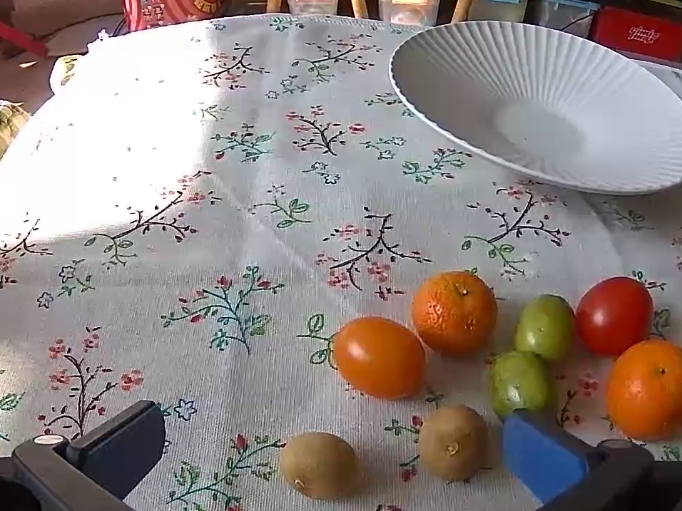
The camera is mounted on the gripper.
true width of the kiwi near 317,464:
27 mm
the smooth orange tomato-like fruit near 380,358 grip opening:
35 mm
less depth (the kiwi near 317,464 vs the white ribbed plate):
The kiwi
